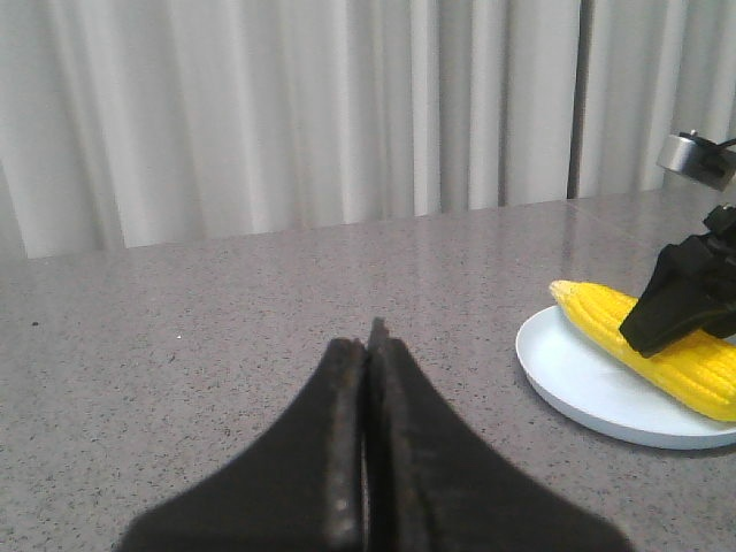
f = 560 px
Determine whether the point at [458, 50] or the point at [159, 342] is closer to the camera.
The point at [159, 342].

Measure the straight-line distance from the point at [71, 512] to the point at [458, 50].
Approximately 69.4 cm.

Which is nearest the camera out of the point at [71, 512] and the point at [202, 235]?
The point at [71, 512].

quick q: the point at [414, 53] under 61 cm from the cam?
No.

